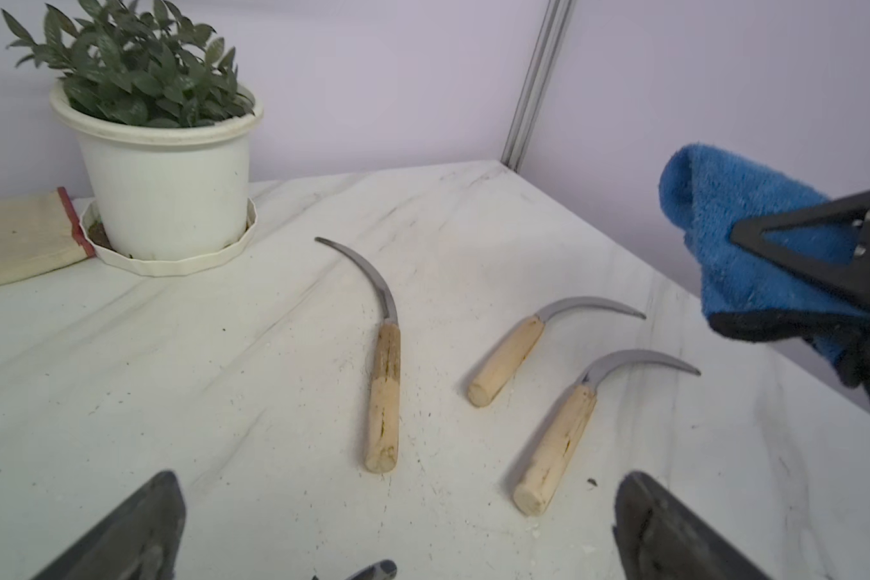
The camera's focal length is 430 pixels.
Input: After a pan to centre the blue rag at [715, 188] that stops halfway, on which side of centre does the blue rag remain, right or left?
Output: right
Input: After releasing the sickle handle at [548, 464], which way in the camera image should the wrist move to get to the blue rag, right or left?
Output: right
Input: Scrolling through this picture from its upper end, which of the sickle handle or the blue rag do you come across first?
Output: the blue rag
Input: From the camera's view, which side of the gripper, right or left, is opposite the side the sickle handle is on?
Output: left
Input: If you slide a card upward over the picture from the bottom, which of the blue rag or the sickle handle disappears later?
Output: the blue rag
